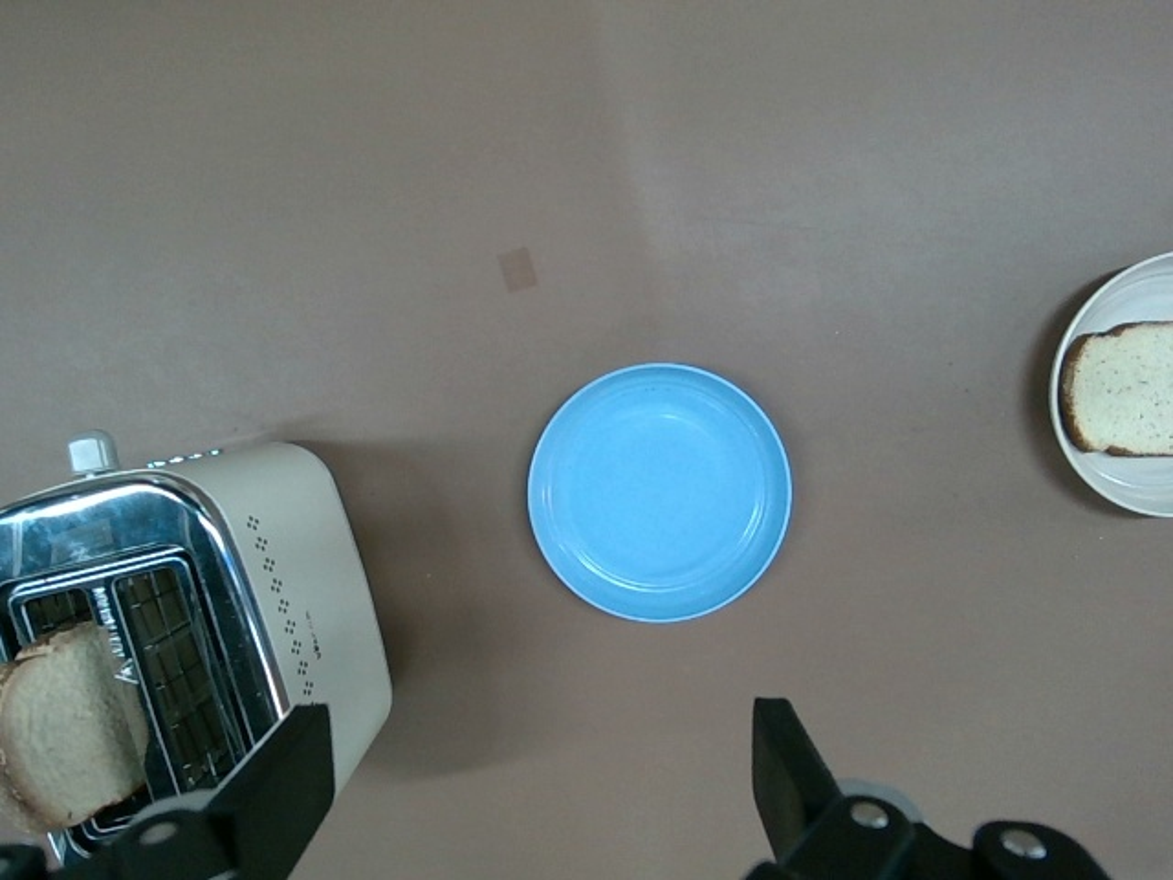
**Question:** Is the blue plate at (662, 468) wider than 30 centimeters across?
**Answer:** No

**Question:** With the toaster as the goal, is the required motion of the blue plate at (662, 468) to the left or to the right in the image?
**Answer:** Left

